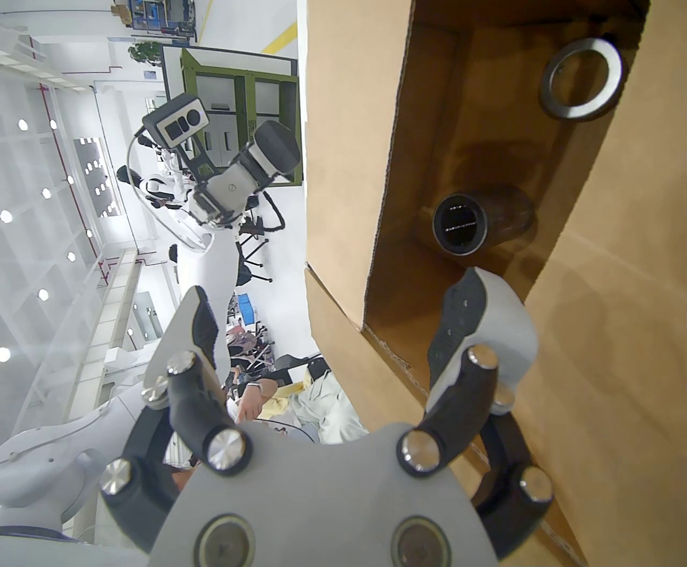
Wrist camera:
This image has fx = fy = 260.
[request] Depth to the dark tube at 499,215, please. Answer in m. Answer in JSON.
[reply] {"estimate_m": 0.19}
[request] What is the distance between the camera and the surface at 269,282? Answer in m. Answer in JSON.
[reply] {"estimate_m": 3.65}
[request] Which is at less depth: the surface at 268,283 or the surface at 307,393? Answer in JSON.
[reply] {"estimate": "surface at 307,393"}
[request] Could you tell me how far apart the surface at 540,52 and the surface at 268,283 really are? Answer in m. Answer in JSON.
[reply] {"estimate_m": 3.68}
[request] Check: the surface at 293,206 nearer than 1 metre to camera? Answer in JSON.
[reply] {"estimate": false}
